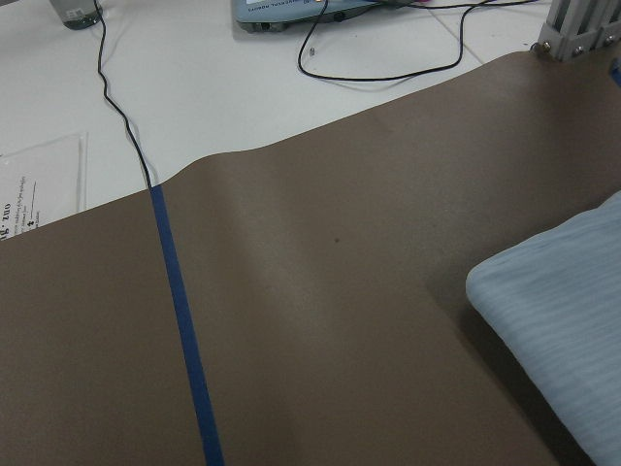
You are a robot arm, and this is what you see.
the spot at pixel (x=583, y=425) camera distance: 9.5 inches
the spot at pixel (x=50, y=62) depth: 27.6 inches
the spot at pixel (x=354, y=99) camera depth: 22.3 inches
